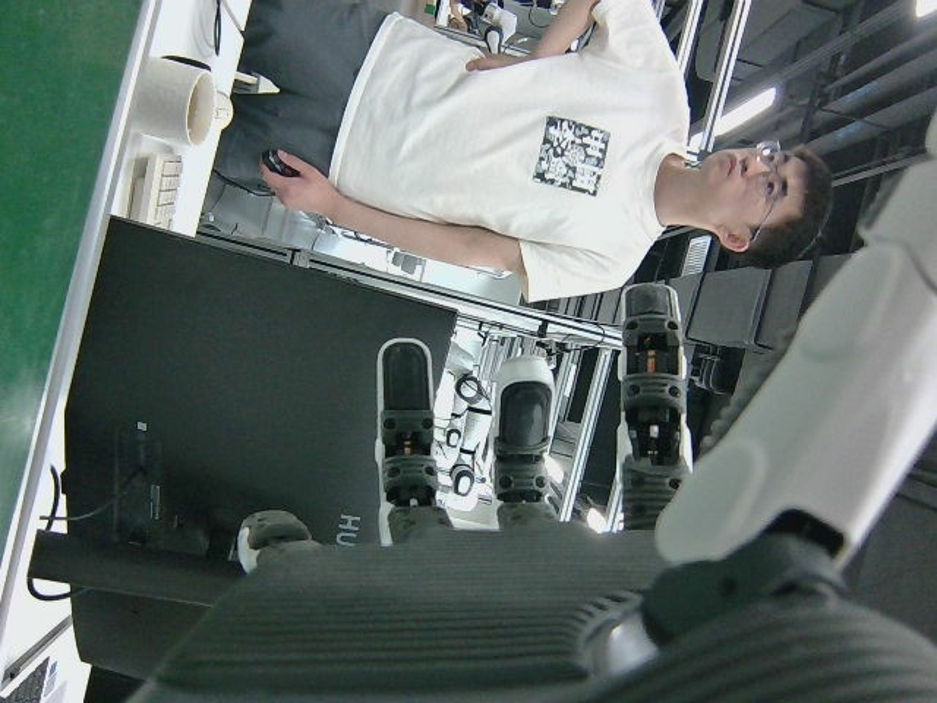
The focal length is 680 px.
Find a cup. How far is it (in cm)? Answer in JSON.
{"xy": [173, 109], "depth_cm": 71.7}
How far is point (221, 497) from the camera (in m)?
0.621
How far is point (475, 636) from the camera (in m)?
0.076
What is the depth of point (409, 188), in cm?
125.2
